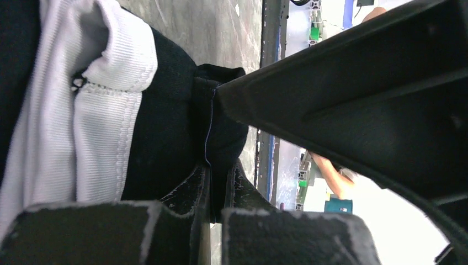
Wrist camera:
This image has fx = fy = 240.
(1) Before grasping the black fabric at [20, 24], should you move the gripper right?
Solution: no
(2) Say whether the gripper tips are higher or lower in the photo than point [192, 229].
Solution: higher
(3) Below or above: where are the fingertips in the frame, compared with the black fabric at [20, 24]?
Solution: below
